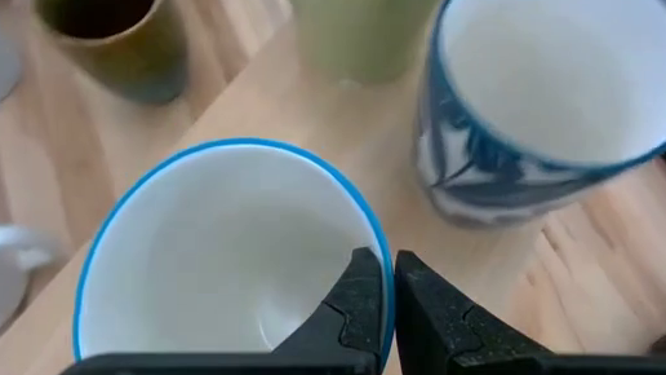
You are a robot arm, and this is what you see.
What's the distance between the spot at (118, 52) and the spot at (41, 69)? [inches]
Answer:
7.7 inches
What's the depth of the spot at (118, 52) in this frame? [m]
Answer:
0.305 metres
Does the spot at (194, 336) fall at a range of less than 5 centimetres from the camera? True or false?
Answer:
false
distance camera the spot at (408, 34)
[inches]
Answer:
8.7 inches
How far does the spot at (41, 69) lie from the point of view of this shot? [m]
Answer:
0.436 metres
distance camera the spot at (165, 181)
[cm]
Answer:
12.3 centimetres
